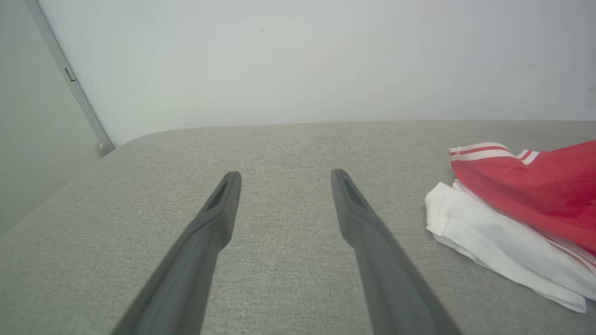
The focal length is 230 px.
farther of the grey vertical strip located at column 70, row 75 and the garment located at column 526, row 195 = The grey vertical strip.
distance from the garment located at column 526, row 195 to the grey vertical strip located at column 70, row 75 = 95.2 centimetres.
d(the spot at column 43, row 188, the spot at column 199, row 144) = 49.5 centimetres.
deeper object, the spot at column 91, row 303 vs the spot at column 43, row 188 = The spot at column 43, row 188.
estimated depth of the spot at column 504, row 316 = 15.0 centimetres.
